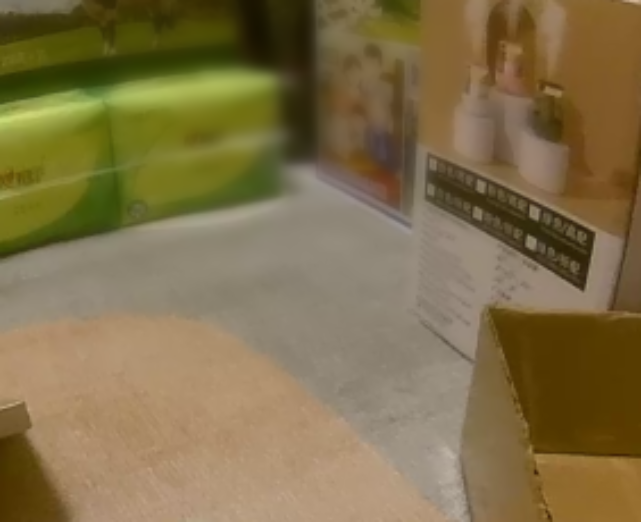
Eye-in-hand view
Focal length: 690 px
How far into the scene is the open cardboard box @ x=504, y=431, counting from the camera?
That's 192 millimetres.

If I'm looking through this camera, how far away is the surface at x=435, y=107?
323 millimetres, roughly.

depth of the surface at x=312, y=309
Maybe 372 millimetres.

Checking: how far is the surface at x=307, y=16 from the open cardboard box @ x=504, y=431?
I get 450 millimetres.

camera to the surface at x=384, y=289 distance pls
About 398 millimetres from the camera.

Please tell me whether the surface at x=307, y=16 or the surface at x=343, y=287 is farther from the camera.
The surface at x=307, y=16 sits farther back.

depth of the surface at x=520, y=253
Approximately 290 millimetres.

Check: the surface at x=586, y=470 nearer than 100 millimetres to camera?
No

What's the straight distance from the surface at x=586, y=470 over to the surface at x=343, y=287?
My estimate is 181 millimetres.

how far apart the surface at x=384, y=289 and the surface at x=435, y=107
Somewhere around 117 millimetres.

